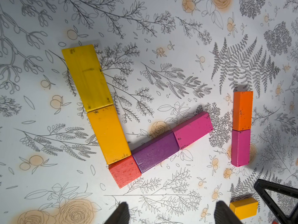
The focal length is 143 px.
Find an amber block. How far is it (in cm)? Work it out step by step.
Pixel: (109, 134)
Endpoints: (100, 109), (120, 160)
Size in the image = sqrt((120 - 100)**2 + (160 - 109)**2) = 55 px
Real size ~ 6.0 cm
Distance = focal length * real size / size in the image = 143 * 6.0 / 55 = 15.6 cm
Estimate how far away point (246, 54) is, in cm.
23.9
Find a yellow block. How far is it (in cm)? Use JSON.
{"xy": [88, 77], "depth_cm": 14.7}
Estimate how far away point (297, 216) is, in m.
0.202
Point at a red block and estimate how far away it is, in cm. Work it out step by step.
Pixel: (125, 171)
Endpoints: (119, 161), (131, 181)
Size in the image = sqrt((131 - 119)**2 + (181 - 161)**2) = 23 px
Real size ~ 3.0 cm
Distance = focal length * real size / size in the image = 143 * 3.0 / 23 = 18.7 cm
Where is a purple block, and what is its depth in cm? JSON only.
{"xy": [155, 151], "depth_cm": 18.9}
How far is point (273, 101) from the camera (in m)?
0.281
